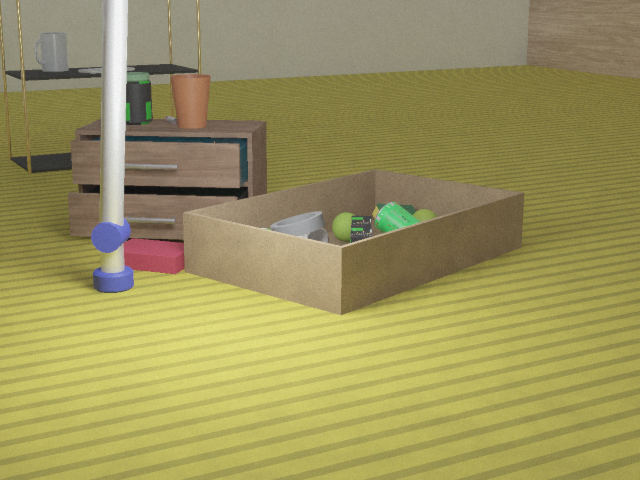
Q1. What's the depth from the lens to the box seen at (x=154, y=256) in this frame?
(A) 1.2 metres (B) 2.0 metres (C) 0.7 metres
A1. B

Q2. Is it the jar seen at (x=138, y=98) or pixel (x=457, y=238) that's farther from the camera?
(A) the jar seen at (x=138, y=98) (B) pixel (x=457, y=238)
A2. A

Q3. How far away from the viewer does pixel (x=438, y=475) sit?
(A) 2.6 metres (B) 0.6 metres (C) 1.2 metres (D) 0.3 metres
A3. C

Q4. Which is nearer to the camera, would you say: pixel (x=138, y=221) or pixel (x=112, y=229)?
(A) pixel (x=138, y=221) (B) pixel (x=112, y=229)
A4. B

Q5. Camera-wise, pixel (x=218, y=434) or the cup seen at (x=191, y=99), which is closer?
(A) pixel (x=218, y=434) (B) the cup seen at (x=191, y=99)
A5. A

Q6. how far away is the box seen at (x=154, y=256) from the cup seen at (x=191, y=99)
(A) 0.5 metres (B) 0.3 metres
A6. A

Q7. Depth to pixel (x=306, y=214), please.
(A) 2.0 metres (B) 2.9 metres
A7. A

